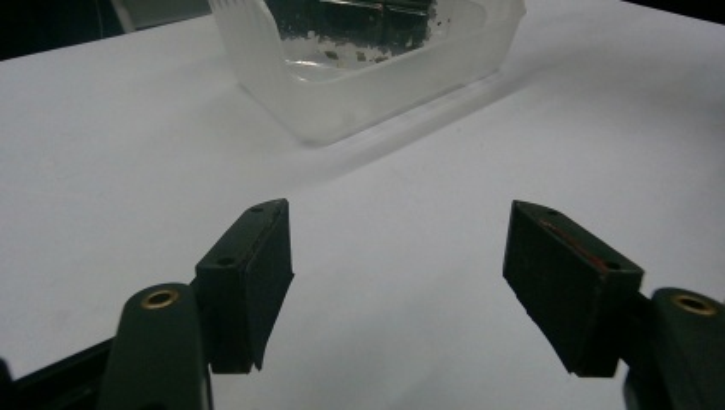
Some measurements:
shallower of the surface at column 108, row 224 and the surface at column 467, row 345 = the surface at column 467, row 345
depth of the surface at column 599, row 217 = 21.9cm
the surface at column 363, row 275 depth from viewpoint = 18.7cm
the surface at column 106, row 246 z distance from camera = 19.6cm
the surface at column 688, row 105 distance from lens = 31.1cm
